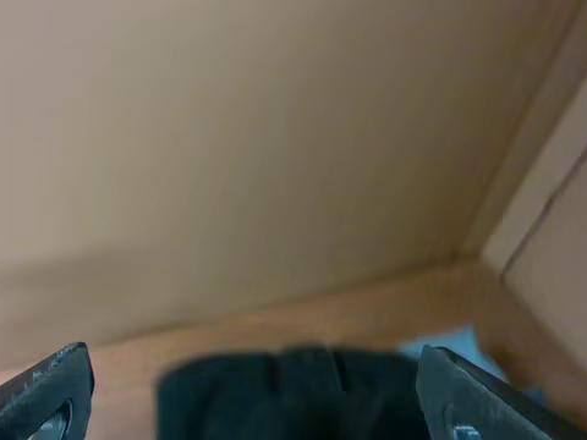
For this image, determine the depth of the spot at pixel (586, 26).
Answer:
Roughly 28.4 centimetres
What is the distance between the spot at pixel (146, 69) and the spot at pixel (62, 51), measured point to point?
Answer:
Roughly 4.2 centimetres
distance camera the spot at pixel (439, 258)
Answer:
Roughly 44.7 centimetres
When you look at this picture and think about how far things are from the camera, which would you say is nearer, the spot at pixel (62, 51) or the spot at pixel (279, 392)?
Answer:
The spot at pixel (62, 51)
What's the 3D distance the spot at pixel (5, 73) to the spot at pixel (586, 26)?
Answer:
Roughly 36.4 centimetres
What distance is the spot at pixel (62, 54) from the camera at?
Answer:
Roughly 19.4 centimetres
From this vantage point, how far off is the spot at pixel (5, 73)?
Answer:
Roughly 19.2 centimetres
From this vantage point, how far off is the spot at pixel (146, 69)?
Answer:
Roughly 21.2 centimetres
